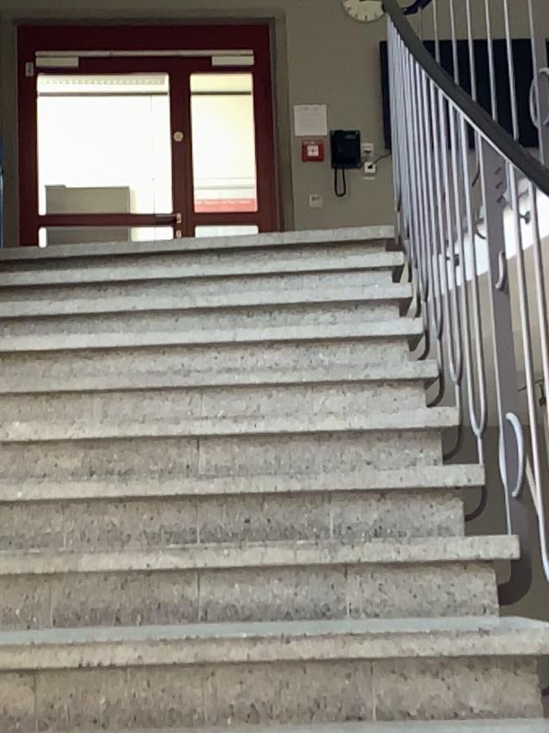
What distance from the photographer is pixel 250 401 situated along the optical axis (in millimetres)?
3707

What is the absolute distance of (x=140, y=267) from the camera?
189 inches

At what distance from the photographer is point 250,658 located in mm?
2517

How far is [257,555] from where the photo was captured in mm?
2871

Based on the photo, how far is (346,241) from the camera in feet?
16.5

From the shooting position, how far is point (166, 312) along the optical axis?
4355 millimetres

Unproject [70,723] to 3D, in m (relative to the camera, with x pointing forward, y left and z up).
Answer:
(2.45, 0.37, -0.64)

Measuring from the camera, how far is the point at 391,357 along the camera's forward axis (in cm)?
403

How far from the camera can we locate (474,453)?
336 centimetres

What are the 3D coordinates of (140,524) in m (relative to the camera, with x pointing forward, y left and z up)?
(3.01, 0.29, -0.35)

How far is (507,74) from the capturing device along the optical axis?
453 cm
